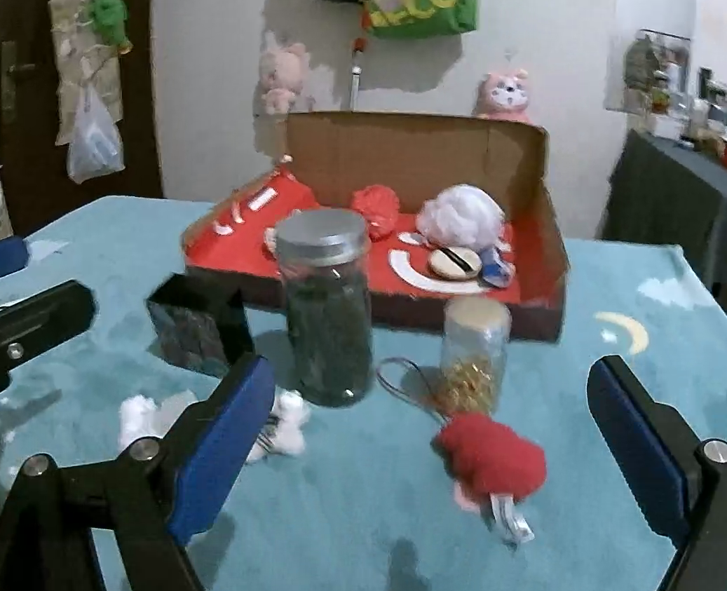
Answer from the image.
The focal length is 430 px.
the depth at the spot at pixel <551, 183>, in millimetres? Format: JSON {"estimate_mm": 1297}
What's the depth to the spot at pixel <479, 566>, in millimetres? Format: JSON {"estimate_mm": 187}
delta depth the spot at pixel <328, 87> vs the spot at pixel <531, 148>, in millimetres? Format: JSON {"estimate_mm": 856}
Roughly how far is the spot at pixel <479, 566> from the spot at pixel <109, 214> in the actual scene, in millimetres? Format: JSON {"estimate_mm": 714}
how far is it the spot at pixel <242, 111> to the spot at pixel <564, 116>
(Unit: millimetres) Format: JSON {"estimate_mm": 1142}
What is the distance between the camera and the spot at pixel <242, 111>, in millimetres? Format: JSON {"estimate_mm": 1471}
